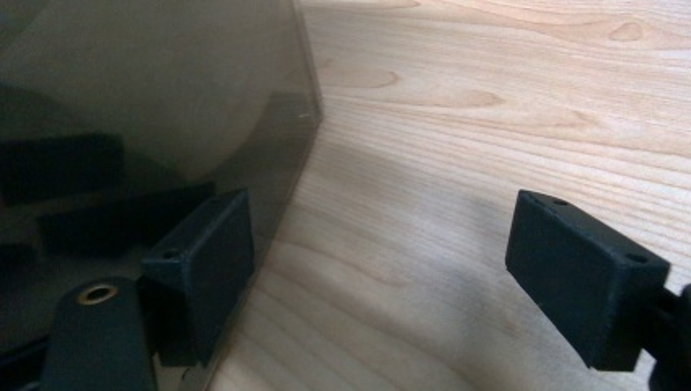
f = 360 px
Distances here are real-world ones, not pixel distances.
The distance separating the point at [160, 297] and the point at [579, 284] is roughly eight centimetres.
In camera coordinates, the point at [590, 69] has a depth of fifteen centimetres.
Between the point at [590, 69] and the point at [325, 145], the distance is twelve centimetres.
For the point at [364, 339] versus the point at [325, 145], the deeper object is the point at [325, 145].
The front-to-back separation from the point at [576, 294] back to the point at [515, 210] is two centimetres.
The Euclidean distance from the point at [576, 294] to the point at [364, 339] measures seven centimetres.
